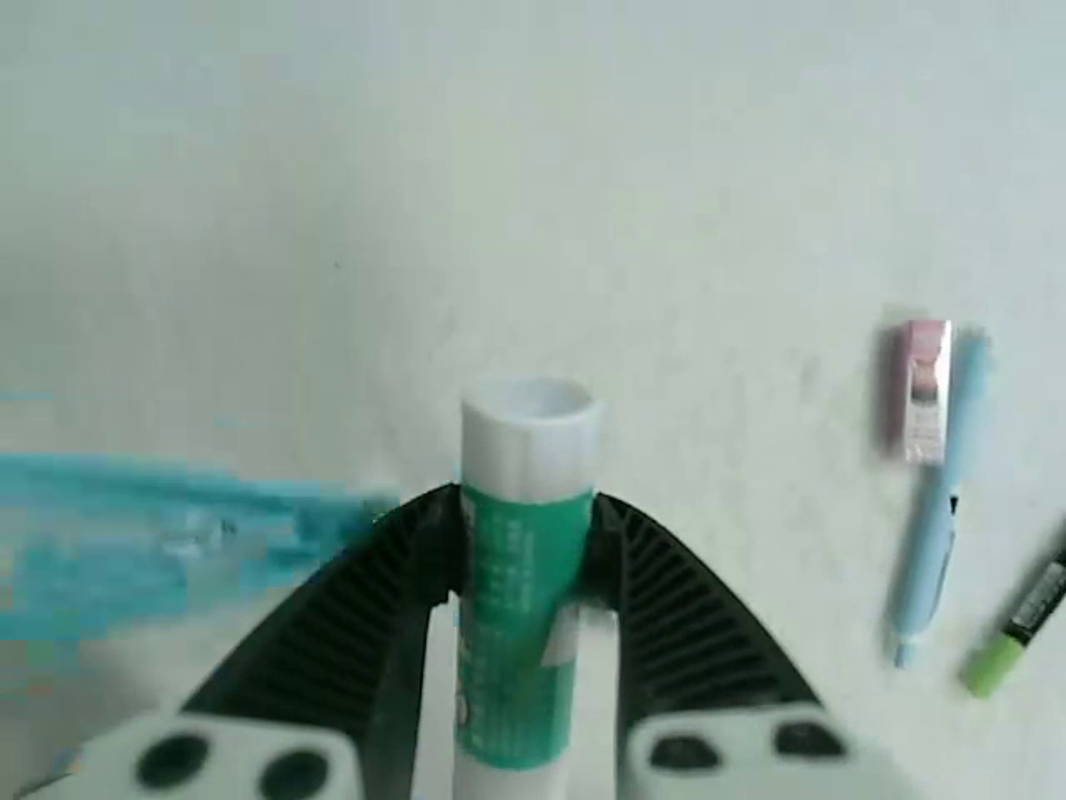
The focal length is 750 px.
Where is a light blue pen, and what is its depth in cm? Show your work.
Location: (935, 529)
Opposite edges: (903, 666), (979, 333)
Size in the image = sqrt((979 - 903)^2 + (666 - 333)^2) = 342 px
True size: about 13.7 cm
Depth = focal length * true size / size in the image = 750 * 13.7 / 342 = 30.0 cm
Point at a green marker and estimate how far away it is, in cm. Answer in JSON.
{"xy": [996, 659], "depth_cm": 28.7}
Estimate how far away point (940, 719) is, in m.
0.29
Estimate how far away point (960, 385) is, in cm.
30.7
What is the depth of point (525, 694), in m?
0.13
